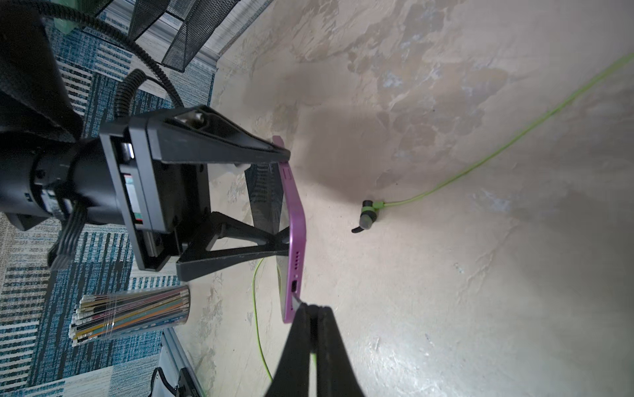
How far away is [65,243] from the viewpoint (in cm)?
14.3

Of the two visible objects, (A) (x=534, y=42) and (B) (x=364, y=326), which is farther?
(B) (x=364, y=326)

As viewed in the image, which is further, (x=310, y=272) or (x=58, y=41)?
(x=58, y=41)

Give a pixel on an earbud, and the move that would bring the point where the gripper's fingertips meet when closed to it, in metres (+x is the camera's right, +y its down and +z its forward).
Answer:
[368, 215], offset (0.049, -0.035, 0.107)

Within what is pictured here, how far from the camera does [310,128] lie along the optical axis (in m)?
0.296

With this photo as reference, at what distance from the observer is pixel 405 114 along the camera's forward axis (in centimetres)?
20.3

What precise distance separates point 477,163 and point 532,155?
0.028 meters

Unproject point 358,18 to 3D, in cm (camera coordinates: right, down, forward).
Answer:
(5.3, -19.5, 26.1)

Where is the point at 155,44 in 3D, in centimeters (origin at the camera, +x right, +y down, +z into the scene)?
(-42.6, -38.3, 60.0)

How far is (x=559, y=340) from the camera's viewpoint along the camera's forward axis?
120 mm

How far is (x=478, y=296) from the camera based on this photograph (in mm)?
147

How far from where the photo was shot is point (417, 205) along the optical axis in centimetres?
18.3

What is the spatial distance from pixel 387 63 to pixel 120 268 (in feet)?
2.462

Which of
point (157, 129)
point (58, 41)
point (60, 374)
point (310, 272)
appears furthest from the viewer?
point (60, 374)

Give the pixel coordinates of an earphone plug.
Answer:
(298,301)

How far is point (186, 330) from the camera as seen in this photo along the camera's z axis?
0.525 metres

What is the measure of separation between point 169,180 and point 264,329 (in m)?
0.243

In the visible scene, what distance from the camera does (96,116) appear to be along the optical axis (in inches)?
21.18

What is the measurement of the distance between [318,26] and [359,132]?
7.18 inches
